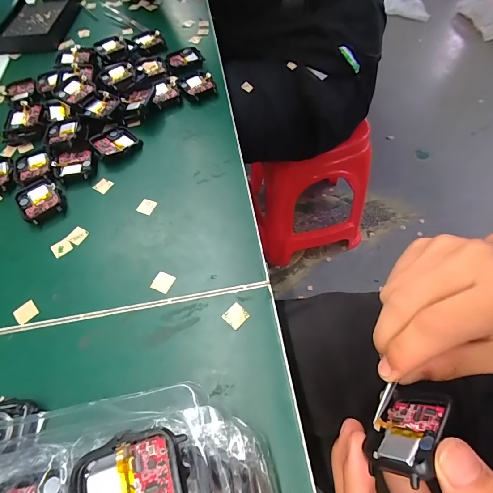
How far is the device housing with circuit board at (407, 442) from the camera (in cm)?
15.8
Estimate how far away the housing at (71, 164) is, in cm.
32.0
